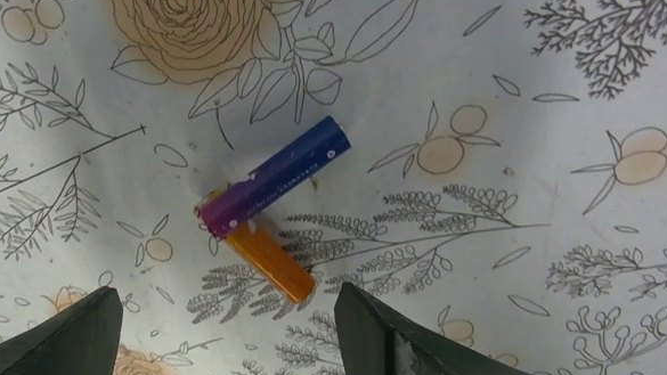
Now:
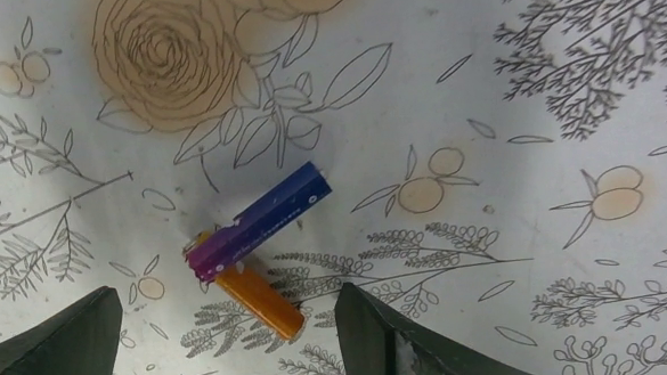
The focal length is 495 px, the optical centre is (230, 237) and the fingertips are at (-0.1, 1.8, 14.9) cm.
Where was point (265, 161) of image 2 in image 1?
[283, 116]
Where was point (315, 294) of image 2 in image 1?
[327, 258]
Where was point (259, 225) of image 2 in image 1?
[275, 179]
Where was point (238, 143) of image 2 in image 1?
[256, 96]
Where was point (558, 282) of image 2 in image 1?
[575, 249]
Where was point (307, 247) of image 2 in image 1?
[321, 209]
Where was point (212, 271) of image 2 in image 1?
[225, 227]
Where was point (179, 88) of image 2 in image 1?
[198, 36]
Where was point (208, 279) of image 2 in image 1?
[220, 236]
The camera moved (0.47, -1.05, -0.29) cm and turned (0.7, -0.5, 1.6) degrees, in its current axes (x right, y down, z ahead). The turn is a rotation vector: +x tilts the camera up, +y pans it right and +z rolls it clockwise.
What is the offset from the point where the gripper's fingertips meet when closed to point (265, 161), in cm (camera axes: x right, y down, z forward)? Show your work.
In image 1: (283, 116)
Lens distortion: small
With the camera's turn undone = (283, 116) rotated by (-0.7, 0.5, -1.6) degrees = (284, 121)
Disparity in y = 121 − 161 = -40 px
Pixels from centre = 121 − 237 = -116 px
Depth = (focal length × move down − pixels from centre × move ahead) ÷ disparity = (495 × (-1.05) − (-116) × (-0.29)) ÷ (-40) = (-519.75 − 33.64) ÷ (-40) = -553.39 ÷ (-40) = 13.8 cm
Right of the camera = (x − centre x) × depth ÷ focal length = (265 − 230) × 13.8 ÷ 495 = 1.0 cm
Down from the camera = (y − centre y) × depth ÷ focal length = (161 − 237) × 13.8 ÷ 495 = -2.1 cm
Offset = (right, down, depth) − fingertips = (1.0, -2.1, 13.8) − (-0.1, 1.8, 14.9) = (1.1, -3.9, -1.1) cm
Would closing now pinch that exact spot? no
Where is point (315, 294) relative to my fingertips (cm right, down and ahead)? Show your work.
In image 1: (327, 258)
Lens distortion: small
With the camera's turn undone = (327, 258) rotated by (-0.7, 0.5, -1.6) degrees = (332, 261)
Disparity in y = 261 − 294 = -33 px
Pixels from centre = 261 − 237 = 24 px
Depth = (focal length × move down − pixels from centre × move ahead) ÷ disparity = (495 × (-1.05) − 24 × (-0.29)) ÷ (-33) = (-519.75 − (-6.96)) ÷ (-33) = -512.79 ÷ (-33) = 15.5 cm
Right of the camera = (x − centre x) × depth ÷ focal length = (315 − 230) × 15.5 ÷ 495 = 2.7 cm
Down from the camera = (y − centre y) × depth ÷ focal length = (294 − 237) × 15.5 ÷ 495 = 1.8 cm
Offset = (right, down, depth) − fingertips = (2.7, 1.8, 15.5) − (-0.1, 1.8, 14.9) = (2.8, 0.0, 0.6) cm
Would closing now pinch that exact spot? maybe
